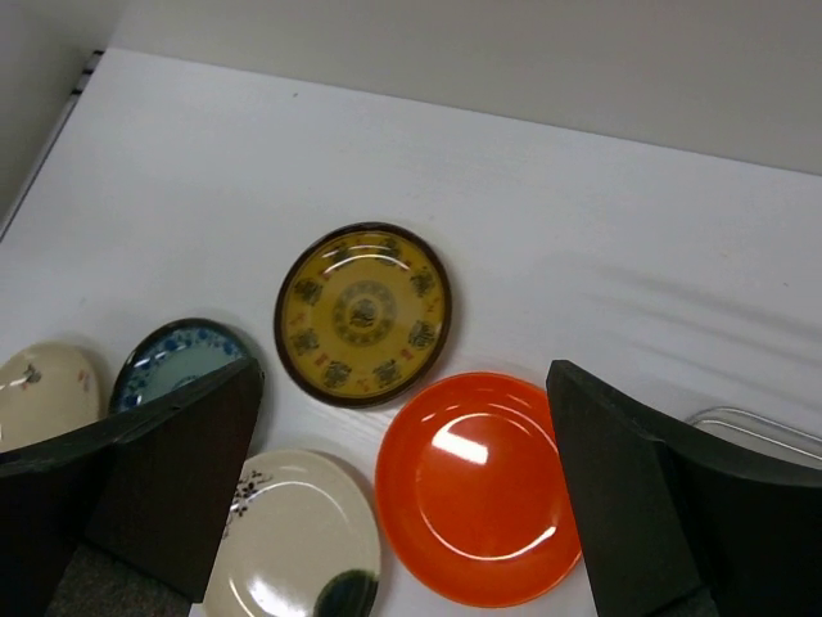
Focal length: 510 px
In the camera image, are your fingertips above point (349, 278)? no
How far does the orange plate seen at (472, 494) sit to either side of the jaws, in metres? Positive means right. 0.040
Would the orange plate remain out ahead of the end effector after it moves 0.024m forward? yes
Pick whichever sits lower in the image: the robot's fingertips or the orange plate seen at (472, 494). the orange plate seen at (472, 494)
